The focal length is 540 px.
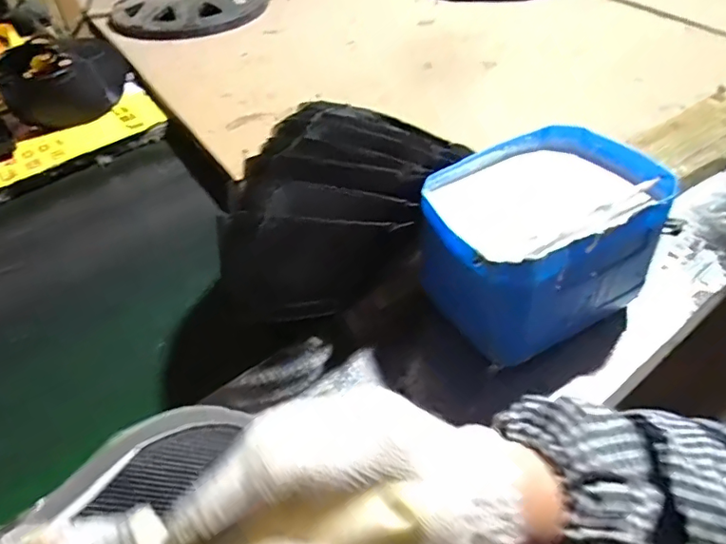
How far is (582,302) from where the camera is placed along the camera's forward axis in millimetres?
433

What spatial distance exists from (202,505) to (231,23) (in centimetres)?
100.6

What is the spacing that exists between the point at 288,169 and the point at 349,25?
0.63 metres

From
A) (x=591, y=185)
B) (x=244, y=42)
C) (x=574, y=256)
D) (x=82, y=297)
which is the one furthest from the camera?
(x=244, y=42)

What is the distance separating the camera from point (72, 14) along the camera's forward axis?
2.960ft

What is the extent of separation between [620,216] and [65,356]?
517 mm

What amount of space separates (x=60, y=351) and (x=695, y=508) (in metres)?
0.53

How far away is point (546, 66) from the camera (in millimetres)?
863

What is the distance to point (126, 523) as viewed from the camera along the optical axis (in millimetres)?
208

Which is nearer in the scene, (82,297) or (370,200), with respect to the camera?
(370,200)

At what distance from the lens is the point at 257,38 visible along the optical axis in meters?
0.95

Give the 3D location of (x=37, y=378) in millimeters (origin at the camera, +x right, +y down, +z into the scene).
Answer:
(-310, 102, 510)

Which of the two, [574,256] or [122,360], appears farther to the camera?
[122,360]

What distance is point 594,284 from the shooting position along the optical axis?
1.369ft

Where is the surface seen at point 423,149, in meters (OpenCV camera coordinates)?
(0.052, -0.105, 0.463)

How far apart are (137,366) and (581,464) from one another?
432 mm

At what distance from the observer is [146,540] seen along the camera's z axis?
203mm

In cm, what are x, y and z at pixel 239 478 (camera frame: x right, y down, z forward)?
(-4.3, 7.2, 18.6)

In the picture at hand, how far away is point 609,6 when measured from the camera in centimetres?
94.4

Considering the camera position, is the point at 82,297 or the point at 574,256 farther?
the point at 82,297

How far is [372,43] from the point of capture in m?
0.90

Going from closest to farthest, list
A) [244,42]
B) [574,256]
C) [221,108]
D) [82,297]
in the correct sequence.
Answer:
[574,256]
[82,297]
[221,108]
[244,42]
